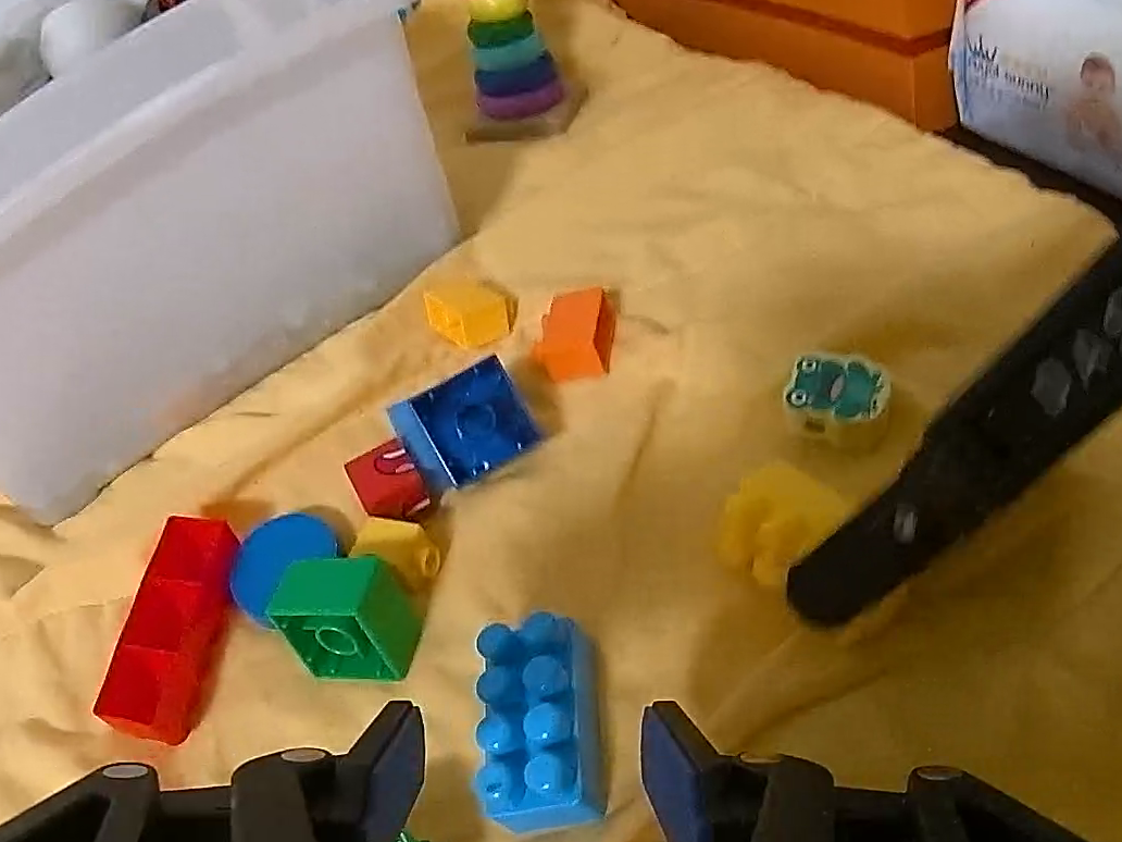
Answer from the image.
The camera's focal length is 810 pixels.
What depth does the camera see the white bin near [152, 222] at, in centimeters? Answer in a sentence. The camera sees the white bin near [152, 222] at a depth of 25.3cm.
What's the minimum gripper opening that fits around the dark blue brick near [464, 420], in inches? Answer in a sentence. For the dark blue brick near [464, 420], the width is 1.5in.
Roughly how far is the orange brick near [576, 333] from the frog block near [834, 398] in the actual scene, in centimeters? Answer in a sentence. The real-world distance between the orange brick near [576, 333] and the frog block near [834, 398] is approximately 8.5cm.
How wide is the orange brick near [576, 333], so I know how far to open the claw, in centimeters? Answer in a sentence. Edge to edge, the orange brick near [576, 333] spans 2.3cm.
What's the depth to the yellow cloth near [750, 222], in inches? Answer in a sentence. The estimated depth of the yellow cloth near [750, 222] from the camera is 11.4in.
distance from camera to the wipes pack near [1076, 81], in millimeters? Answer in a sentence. The distance between the lens and the wipes pack near [1076, 81] is 243mm.
